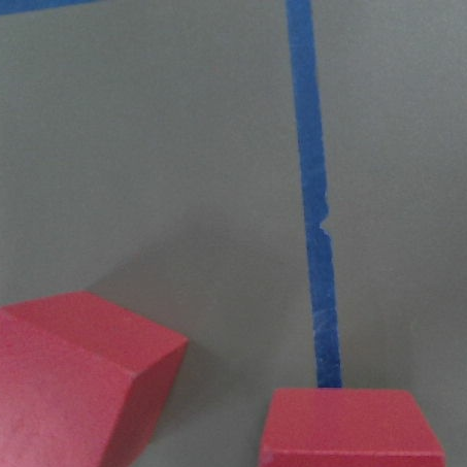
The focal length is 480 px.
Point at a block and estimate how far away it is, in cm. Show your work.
Location: (331, 440)
Endpoints: (262, 441), (438, 441)
Size in the image = 438 - 262 = 176 px
True size ≈ 4.7 cm
Depth = focal length * true size / size in the image = 480 * 4.7 / 176 = 12.8 cm
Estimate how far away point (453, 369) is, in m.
0.18
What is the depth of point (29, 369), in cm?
14.1
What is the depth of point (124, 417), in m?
0.14
